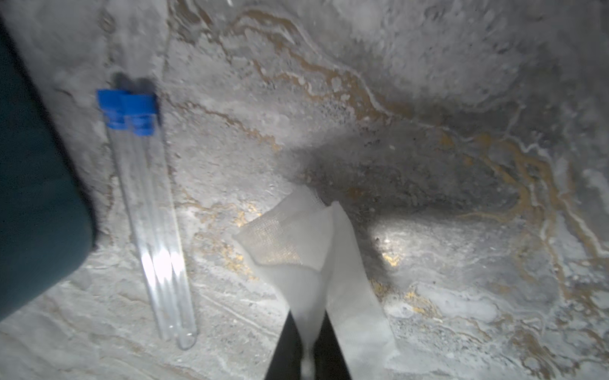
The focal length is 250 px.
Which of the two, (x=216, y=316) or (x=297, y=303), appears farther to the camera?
(x=216, y=316)

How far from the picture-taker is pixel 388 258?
5.26 inches

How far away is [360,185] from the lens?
12.7 cm

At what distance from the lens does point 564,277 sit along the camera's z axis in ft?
0.372

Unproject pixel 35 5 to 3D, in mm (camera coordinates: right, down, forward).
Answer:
(-158, -102, 149)

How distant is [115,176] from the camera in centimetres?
16.9

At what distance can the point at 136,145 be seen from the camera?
0.156 meters

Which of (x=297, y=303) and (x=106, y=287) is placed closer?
(x=297, y=303)

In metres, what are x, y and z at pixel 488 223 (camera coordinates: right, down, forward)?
(0.085, 0.014, 0.116)

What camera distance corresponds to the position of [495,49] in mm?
97

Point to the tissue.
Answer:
(312, 251)

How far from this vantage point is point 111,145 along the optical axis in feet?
0.530

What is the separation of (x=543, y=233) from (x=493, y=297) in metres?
0.037

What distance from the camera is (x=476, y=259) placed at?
0.122 metres

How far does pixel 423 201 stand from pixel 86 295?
0.857 ft

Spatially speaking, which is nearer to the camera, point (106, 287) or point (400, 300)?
point (400, 300)

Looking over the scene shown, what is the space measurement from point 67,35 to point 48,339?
25.6 cm
